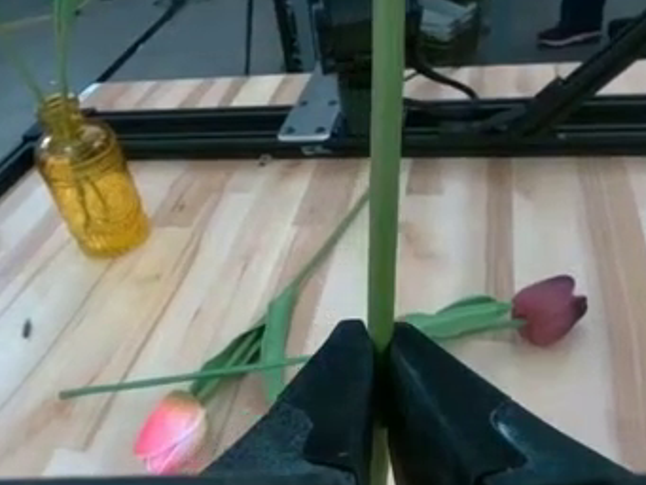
If the yellow vase and the dark red tulip near (548,305) traded places, would the yellow vase then be on the left or right of the dark red tulip near (548,305) in the photo? right
Suppose you set the yellow vase and the dark red tulip near (548,305) one over the other. Which one could fully conceal the other beneath it, the dark red tulip near (548,305) or the yellow vase? the yellow vase
When adding a border on one side to centre the yellow vase, which side gets the border, right or left? left
Scanning the photo from right to left, which object comes up first: the dark red tulip near (548,305) or the pink tulip near (169,438)? the dark red tulip
Which would be harder to squeeze onto a nearly full shelf, the dark red tulip near (548,305) or the yellow vase? the yellow vase
